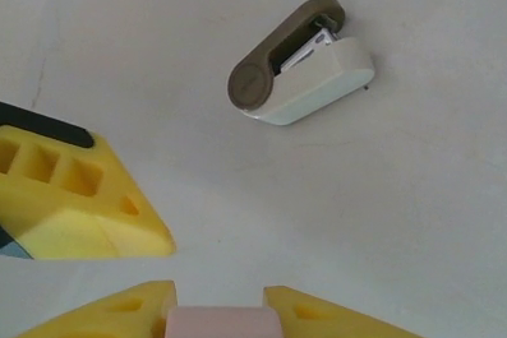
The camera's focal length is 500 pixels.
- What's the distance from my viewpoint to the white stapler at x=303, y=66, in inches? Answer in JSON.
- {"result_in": 9}
